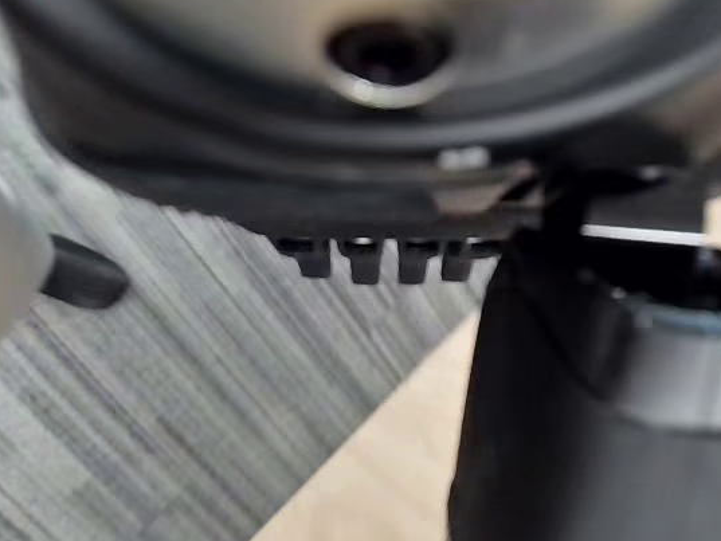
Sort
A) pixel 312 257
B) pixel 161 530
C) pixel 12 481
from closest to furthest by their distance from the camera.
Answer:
pixel 312 257, pixel 12 481, pixel 161 530

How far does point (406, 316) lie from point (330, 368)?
0.156 m

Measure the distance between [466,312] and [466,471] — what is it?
0.697m

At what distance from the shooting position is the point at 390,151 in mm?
52

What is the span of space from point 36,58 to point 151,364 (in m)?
0.554

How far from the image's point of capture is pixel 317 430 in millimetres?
616

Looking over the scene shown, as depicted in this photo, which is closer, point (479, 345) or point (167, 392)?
point (479, 345)

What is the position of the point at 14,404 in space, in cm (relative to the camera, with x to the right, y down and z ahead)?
(-39.4, 15.4, 48.1)

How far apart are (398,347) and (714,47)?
2.137ft

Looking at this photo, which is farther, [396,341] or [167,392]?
[396,341]

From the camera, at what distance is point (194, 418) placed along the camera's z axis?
0.552 m

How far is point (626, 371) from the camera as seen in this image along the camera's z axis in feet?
0.140

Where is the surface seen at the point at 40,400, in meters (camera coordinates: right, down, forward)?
(-0.371, 0.153, 0.490)

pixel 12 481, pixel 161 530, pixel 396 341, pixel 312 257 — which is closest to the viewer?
pixel 312 257

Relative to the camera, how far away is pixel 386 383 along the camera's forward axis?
0.665m

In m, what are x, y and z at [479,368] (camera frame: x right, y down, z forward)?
(0.020, 0.016, 0.064)

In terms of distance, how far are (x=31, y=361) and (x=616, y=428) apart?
2.002 ft

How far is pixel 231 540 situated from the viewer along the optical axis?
0.564 m

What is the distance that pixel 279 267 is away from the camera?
1.972ft

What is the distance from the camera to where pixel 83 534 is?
0.501m

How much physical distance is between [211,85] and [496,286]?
0.048 m

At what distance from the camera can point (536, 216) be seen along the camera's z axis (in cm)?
6.1

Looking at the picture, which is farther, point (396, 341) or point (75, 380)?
point (396, 341)
